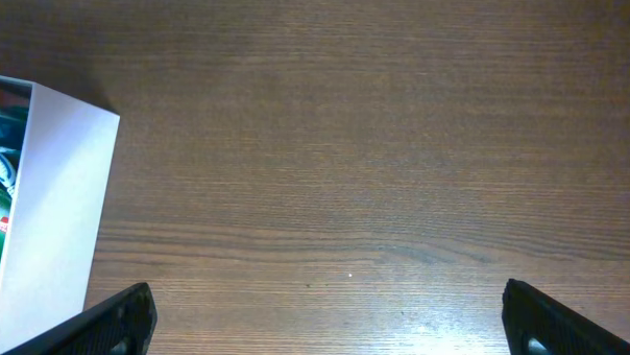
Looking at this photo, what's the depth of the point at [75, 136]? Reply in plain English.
248 millimeters from the camera.
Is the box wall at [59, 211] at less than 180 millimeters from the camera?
no
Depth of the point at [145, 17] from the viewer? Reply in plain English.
The point at [145, 17] sits about 305 millimeters away.
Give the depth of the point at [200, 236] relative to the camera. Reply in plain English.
Approximately 297 millimeters.
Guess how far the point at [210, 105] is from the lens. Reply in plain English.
The point at [210, 105] sits about 302 millimeters away.
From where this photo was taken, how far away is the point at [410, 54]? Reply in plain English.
Estimated at 306 millimeters.
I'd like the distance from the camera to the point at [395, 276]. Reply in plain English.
Roughly 298 millimeters.
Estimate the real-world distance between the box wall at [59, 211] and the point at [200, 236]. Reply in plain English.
Approximately 104 millimeters.
